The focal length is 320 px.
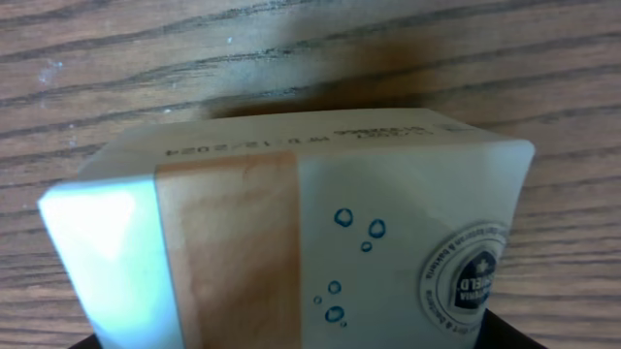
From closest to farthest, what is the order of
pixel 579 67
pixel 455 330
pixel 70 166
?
pixel 455 330, pixel 579 67, pixel 70 166

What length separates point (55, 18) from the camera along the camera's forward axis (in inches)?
3.45

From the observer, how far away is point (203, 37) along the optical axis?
86 millimetres

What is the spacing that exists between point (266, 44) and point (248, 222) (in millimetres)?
57

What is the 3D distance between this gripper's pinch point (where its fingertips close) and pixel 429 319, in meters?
0.04

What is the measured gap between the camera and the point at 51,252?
0.12 metres

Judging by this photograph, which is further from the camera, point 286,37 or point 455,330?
point 286,37

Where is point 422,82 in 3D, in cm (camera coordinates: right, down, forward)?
(3.2, -2.5, 8.6)

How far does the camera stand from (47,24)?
8.8cm

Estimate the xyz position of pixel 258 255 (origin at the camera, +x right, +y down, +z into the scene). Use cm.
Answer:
(-0.8, 1.3, 5.1)

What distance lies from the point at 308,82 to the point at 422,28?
33 millimetres

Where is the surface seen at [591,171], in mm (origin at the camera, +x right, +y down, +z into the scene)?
(83, -1, 91)

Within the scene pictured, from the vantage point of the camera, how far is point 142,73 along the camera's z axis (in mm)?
91

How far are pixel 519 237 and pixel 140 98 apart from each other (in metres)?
0.13

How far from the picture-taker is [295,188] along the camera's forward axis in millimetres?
47

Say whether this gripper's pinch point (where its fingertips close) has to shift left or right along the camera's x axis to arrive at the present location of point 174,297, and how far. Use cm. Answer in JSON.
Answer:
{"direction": "left", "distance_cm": 2.2}

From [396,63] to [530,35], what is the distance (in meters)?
0.03

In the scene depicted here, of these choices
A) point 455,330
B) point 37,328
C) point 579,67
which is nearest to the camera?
point 455,330

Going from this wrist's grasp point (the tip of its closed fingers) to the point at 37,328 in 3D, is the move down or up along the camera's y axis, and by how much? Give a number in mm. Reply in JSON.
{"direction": "down", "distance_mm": 30}

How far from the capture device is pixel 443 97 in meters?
0.09

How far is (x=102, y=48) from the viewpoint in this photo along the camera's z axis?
8.9 cm

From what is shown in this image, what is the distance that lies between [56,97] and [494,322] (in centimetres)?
13.0

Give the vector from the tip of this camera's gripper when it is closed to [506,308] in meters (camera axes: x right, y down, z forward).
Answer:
(0.070, 0.013, 0.015)

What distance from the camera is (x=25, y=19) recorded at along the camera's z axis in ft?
0.29

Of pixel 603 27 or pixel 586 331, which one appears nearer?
pixel 603 27

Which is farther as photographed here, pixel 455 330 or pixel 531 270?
pixel 531 270
